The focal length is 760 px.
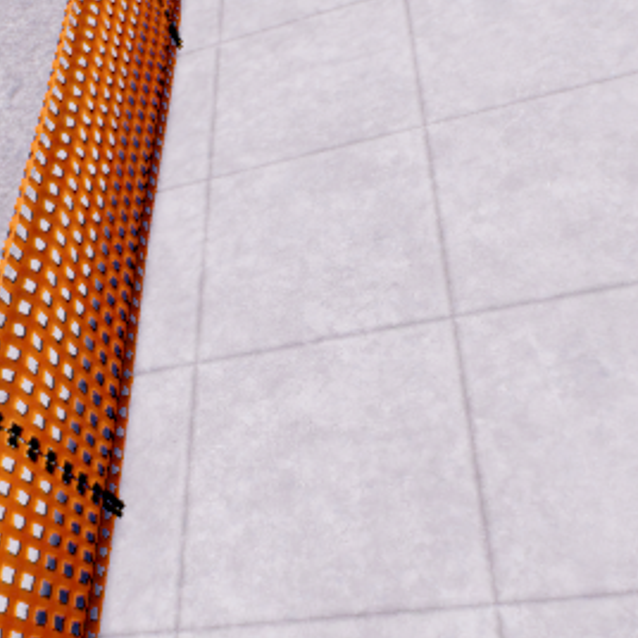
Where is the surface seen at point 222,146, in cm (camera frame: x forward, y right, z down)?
(454, -58, -102)

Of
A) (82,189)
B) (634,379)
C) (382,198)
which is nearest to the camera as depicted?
(634,379)

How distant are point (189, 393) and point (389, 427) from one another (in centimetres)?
100

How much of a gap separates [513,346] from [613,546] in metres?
0.91

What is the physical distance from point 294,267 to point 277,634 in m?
1.77

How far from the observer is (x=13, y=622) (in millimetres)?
2507

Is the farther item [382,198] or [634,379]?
[382,198]

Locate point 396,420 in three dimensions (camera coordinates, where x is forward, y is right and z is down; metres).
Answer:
(3.23, 0.32, 0.43)

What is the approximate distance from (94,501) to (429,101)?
2.72 metres

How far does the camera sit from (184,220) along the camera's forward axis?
4.28 m

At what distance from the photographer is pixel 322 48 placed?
188 inches

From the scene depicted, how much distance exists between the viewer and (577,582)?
106 inches

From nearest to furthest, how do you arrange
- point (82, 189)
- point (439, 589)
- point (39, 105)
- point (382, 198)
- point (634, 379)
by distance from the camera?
point (439, 589), point (634, 379), point (82, 189), point (382, 198), point (39, 105)

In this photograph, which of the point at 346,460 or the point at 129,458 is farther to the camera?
the point at 129,458

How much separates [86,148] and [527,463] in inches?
95.9

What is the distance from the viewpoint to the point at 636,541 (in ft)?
8.89

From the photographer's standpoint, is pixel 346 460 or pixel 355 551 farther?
pixel 346 460

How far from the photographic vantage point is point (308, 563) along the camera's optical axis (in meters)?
2.99

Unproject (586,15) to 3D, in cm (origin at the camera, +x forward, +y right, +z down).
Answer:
(425, 144, -164)

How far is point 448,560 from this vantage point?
9.34 ft

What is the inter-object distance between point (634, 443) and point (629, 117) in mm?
1708

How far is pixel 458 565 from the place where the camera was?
283 cm

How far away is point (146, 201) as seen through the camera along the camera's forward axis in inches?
171
